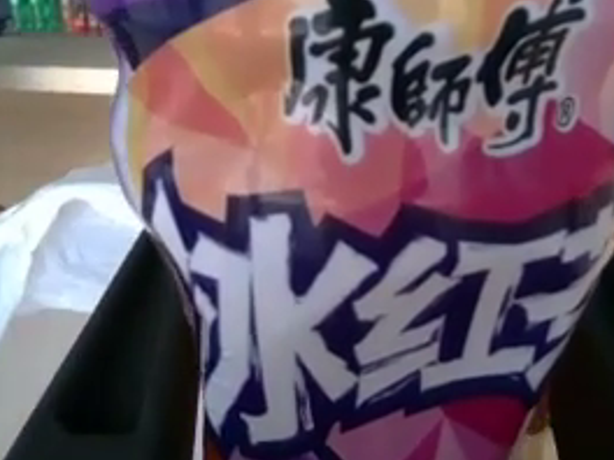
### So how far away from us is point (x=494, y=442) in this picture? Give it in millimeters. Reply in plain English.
It's roughly 83 mm from the lens.

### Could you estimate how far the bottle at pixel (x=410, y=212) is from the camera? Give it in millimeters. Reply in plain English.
It's roughly 67 mm from the lens.

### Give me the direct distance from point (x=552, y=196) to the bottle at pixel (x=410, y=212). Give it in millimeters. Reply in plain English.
roughly 13 mm

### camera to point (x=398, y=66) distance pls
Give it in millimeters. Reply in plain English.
Roughly 61 mm.

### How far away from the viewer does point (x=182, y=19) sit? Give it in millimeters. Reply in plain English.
About 64 mm from the camera.

